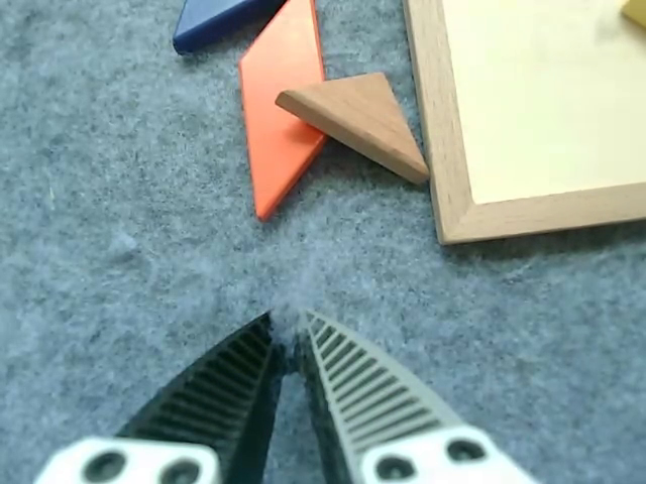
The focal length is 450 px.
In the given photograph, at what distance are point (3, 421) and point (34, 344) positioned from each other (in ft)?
0.082

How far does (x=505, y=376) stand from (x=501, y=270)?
29 millimetres

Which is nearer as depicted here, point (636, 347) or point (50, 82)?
point (636, 347)

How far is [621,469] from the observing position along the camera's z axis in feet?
0.397

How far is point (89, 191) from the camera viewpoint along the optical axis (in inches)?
5.61

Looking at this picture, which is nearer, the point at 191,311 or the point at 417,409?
the point at 417,409

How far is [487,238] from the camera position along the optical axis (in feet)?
0.403

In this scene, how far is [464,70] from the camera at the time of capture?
13.3 cm

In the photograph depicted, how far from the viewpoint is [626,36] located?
13.0 cm

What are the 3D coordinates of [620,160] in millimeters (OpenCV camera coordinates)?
(82, -23, 127)

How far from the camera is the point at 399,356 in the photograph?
5.09 inches

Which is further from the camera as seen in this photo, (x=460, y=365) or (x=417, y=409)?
(x=460, y=365)

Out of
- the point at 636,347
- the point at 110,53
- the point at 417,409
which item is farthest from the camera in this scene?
the point at 110,53

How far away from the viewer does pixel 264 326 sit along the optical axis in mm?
119

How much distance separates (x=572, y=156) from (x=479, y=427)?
0.260ft

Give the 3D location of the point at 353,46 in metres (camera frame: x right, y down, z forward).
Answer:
(0.009, -0.060, 0.140)

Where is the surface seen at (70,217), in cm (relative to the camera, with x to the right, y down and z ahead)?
(-7.8, -0.8, 14.2)

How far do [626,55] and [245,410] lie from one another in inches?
5.48

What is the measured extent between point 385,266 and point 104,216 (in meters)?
0.087

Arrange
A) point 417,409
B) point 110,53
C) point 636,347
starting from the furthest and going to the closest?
point 110,53, point 636,347, point 417,409

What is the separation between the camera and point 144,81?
0.475ft

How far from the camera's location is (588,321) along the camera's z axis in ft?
0.414
